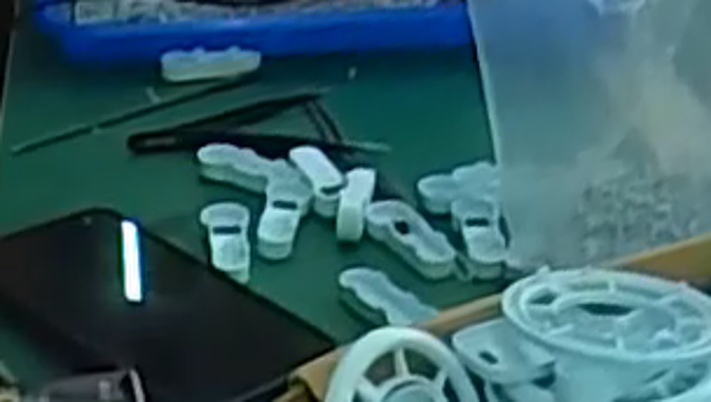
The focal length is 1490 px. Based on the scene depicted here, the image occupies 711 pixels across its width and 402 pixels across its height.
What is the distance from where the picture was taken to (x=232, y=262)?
56.9 centimetres

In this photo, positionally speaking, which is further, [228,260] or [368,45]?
[368,45]

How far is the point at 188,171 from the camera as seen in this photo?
2.130 ft

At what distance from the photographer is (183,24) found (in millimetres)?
718

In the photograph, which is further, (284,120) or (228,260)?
(284,120)

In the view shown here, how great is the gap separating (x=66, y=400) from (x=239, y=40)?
294 millimetres

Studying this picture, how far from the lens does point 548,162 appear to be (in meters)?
0.579

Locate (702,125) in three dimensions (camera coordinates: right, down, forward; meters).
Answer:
(0.125, -0.028, 0.551)

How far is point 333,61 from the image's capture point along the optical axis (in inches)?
28.14

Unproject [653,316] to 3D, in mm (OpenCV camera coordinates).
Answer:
(77, 30, 396)

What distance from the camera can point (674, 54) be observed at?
537mm

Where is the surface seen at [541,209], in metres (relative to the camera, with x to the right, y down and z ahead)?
(0.072, 0.003, 0.588)

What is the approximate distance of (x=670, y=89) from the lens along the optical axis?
1.792 ft

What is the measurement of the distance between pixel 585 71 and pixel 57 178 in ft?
0.873

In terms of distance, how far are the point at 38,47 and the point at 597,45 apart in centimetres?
30.8

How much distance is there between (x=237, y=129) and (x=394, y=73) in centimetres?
8.7

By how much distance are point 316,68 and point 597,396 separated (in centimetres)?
37.0

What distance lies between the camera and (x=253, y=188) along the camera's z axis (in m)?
0.632

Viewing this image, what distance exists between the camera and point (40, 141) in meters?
0.679
